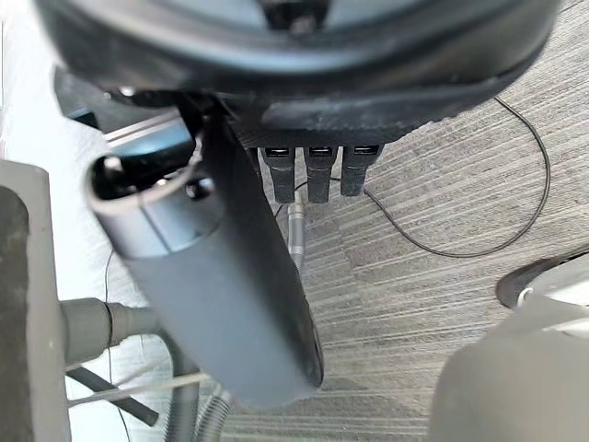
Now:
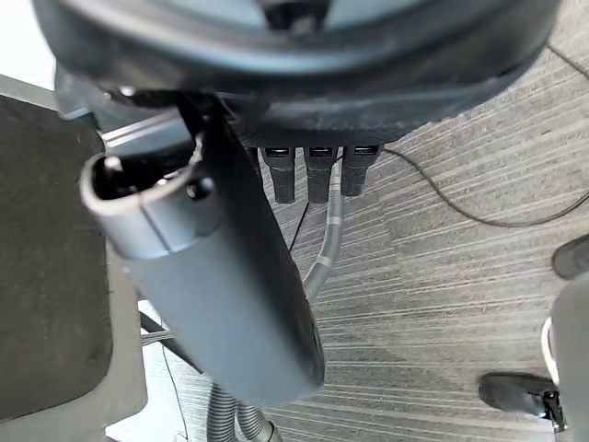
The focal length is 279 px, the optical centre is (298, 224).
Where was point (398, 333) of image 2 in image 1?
[360, 362]
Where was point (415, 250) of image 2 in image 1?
[374, 279]
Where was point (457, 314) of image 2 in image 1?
[414, 341]
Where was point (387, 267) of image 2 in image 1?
[349, 295]
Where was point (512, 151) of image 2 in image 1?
[457, 186]
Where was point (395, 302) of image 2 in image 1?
[357, 330]
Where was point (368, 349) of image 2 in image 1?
[331, 379]
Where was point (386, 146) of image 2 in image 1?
hidden
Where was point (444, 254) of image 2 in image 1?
[400, 283]
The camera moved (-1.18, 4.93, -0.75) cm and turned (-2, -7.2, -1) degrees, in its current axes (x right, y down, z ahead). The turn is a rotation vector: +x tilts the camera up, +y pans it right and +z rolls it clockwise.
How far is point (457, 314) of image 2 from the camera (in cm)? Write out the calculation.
Match in image 1: (414, 341)
Lens distortion: small
Corrected for the turn = (414, 341) rotated by (2, 7.2, 1) degrees = (453, 339)
Shift in y = 339 - 314 = 25 px
Pixels from centre = 339 - 224 = 115 px
Depth = (focal length × move down - pixels from centre × move ahead) / shift = (279 × 4.93 - 115 × (-0.75)) / 25 = (1375.47 - (-86.25)) / 25 = 1461.72 / 25 = 58.5 cm
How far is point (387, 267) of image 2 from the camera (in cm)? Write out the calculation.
Match in image 1: (349, 295)
Lens distortion: small
Corrected for the turn = (349, 295) rotated by (2, 7.2, 1) degrees = (384, 288)
Shift in y = 288 - 267 = 21 px
Pixels from centre = 288 - 224 = 64 px
Depth = (focal length × move down - pixels from centre × move ahead) / shift = (279 × 4.93 - 64 × (-0.75)) / 21 = (1375.47 - (-48)) / 21 = 1423.47 / 21 = 67.8 cm
